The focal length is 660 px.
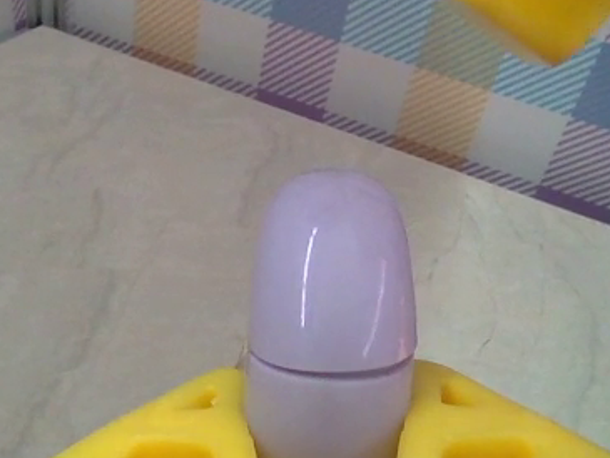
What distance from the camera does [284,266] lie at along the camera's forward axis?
2.88 inches

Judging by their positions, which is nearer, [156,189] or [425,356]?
[425,356]

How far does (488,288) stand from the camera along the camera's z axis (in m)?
0.56

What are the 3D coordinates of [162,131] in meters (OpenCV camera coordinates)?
(-0.142, -0.098, 0.653)

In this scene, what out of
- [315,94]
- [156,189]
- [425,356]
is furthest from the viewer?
[315,94]

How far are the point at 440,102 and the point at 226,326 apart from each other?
1.273 feet

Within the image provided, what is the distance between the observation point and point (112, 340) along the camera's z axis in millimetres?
447

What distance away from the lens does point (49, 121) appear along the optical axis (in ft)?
2.07

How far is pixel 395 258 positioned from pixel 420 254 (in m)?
0.51

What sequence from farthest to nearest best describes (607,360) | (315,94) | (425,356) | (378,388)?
(315,94) → (607,360) → (425,356) → (378,388)

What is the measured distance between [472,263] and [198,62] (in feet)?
1.42

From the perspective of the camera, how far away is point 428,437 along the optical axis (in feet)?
0.23

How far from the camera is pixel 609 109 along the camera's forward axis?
0.67 metres

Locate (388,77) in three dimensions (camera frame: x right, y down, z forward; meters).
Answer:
(0.095, -0.172, 0.731)

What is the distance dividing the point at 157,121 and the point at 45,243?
0.21 metres

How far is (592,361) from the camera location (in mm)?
513

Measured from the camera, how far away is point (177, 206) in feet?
1.86

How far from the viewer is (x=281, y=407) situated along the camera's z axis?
0.07 meters

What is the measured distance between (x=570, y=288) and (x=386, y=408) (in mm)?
555

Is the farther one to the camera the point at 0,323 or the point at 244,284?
the point at 244,284

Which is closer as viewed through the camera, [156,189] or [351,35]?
[156,189]

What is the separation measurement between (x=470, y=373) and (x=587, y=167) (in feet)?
1.12

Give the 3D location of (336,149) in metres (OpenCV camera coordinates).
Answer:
(0.034, -0.084, 0.688)
